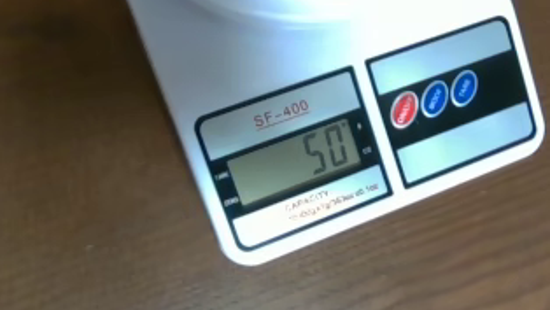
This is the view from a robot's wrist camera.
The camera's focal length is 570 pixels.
Along the viewing direction, how far away is the point at (x=328, y=184)? approx. 22.8 cm
Give me the depth of the point at (x=417, y=246). approx. 24.8 cm
How far away does the point at (x=473, y=72) sit from the point where this was shot? approx. 24.0 cm
